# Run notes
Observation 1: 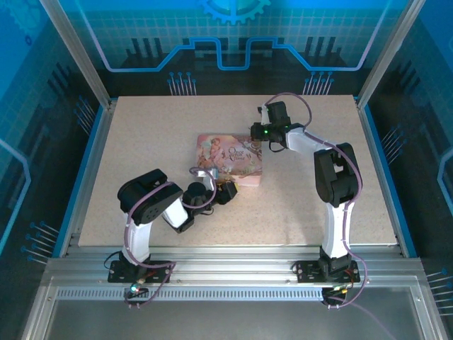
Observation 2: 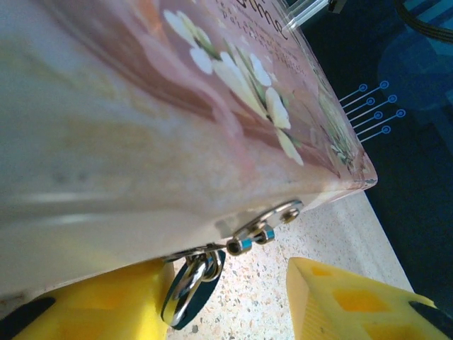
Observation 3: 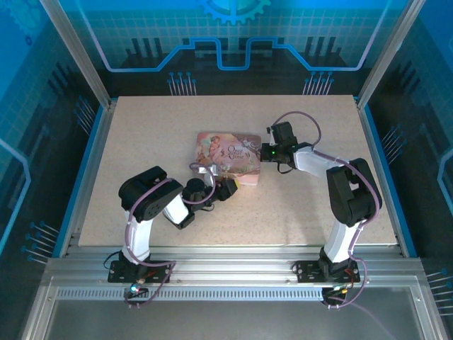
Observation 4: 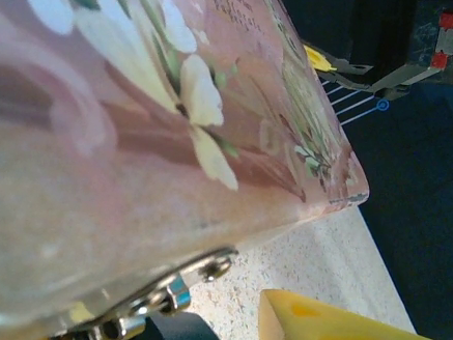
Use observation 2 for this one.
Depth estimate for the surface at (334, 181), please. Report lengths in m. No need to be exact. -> approximately 0.09 m
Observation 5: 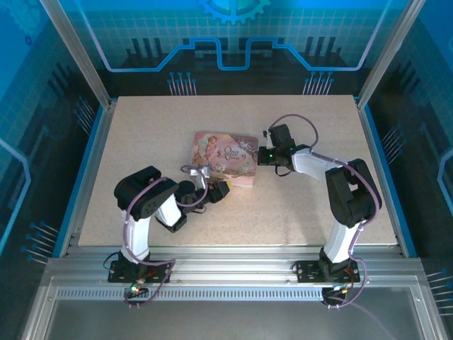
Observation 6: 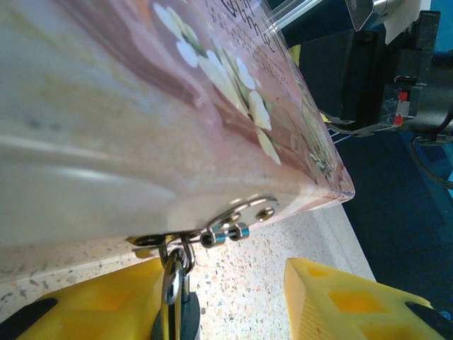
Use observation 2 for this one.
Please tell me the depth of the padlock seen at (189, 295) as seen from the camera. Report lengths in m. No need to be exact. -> approximately 0.08 m
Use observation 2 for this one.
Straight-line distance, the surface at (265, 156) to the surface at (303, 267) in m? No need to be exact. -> approximately 0.04 m
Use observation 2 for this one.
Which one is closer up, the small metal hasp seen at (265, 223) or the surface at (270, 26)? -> the small metal hasp seen at (265, 223)
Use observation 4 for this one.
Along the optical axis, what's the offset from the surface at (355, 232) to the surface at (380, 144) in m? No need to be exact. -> approximately 0.13 m
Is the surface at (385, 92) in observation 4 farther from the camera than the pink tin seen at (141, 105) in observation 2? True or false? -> true
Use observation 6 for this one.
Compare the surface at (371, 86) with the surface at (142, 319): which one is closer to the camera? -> the surface at (142, 319)
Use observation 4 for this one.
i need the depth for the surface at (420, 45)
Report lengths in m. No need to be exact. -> approximately 0.15 m
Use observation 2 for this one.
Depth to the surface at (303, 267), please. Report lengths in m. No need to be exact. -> approximately 0.08 m
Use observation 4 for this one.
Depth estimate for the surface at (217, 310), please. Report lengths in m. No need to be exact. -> approximately 0.19 m
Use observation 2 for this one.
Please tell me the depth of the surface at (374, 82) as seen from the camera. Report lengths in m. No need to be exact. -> approximately 0.62 m
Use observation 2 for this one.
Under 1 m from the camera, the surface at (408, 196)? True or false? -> true
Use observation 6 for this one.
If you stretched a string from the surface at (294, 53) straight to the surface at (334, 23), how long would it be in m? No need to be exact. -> approximately 0.61 m
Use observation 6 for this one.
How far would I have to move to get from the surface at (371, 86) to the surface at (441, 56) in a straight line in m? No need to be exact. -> approximately 0.05 m
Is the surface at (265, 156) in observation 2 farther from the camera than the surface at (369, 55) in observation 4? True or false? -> false
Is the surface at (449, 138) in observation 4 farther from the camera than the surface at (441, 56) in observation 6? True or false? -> true
